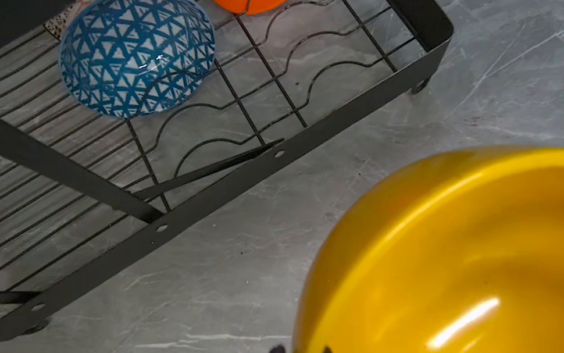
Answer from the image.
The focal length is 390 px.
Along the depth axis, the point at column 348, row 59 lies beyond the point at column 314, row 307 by 266 mm.
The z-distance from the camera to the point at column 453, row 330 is 139 mm.
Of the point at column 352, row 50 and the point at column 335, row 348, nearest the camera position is the point at column 335, row 348.
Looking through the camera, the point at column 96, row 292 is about 335 mm away.
